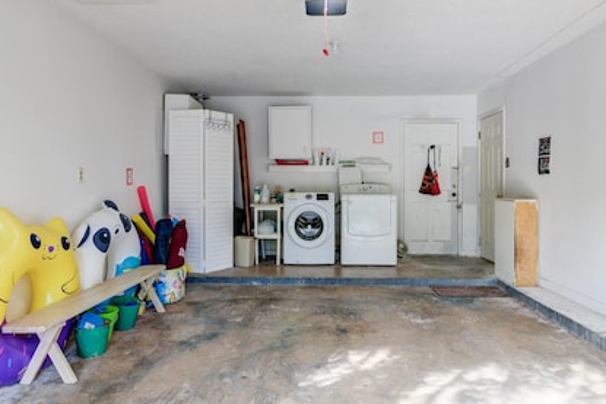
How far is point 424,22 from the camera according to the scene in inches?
122

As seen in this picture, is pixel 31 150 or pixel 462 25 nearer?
pixel 31 150

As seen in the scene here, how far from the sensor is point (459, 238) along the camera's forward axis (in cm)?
599

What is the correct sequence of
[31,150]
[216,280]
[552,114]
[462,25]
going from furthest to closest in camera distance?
[216,280], [552,114], [462,25], [31,150]

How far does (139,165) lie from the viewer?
4.32 metres

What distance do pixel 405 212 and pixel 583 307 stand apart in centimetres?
267

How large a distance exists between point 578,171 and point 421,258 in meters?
2.56

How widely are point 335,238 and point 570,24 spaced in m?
3.55

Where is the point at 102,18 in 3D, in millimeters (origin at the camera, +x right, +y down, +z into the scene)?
(-1510, -1394, 3010)

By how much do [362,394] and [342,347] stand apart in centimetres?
65

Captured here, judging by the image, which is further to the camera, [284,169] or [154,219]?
[284,169]

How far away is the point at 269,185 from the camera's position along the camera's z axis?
238 inches

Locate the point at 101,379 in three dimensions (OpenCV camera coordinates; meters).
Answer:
(-1.19, 1.04, 2.56)

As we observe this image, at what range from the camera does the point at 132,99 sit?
408 centimetres

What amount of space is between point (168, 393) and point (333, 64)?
3.30m

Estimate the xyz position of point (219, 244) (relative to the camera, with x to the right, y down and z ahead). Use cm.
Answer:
(-99, 49, 503)

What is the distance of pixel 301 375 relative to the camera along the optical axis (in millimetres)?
2621

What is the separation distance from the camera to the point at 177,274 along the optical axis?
4112mm

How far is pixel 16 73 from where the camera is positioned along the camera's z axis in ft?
8.27

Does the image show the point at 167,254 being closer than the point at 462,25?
No

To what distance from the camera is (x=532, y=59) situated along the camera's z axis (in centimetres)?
409

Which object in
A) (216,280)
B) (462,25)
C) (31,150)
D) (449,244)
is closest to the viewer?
(31,150)

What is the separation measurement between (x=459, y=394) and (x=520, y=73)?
363 cm
